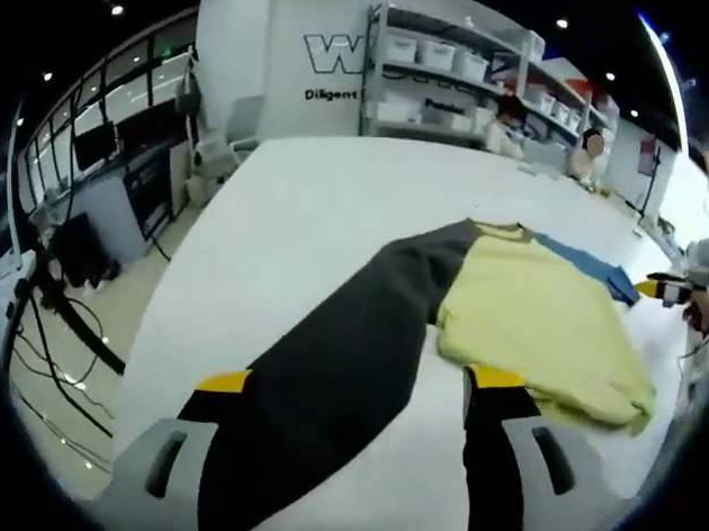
Identify the one closer to the camera: pixel [528, 329] or pixel [388, 389].
=> Pixel [388, 389]
Identify the one closer to the camera: pixel [269, 78] or pixel [416, 286].
=> Pixel [416, 286]
Identify the one closer to the camera: pixel [212, 164] or pixel [316, 251].
=> Pixel [316, 251]
Guess how far pixel [360, 77] is from the lens. A rough figure will do. Spell it out.
=> One hundred eighty-five centimetres
